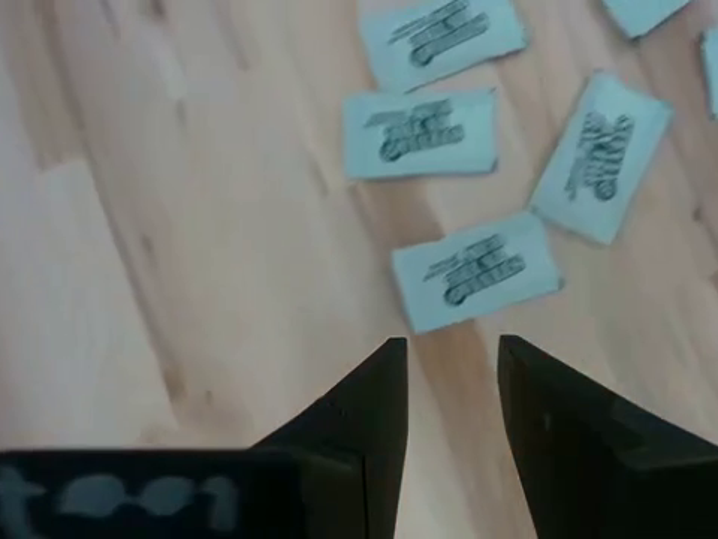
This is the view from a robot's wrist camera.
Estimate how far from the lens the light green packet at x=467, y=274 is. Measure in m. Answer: 0.194
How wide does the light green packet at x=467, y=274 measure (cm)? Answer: 3.3
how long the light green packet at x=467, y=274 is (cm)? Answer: 6.1
